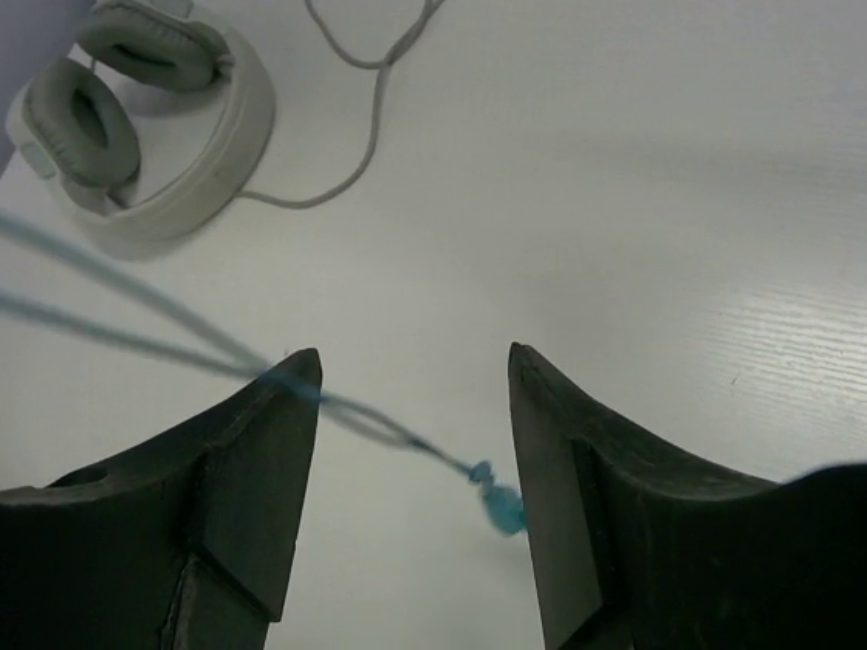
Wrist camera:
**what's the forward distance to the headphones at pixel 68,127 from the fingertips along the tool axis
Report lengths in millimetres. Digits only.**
288

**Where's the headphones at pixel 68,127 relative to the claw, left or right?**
left

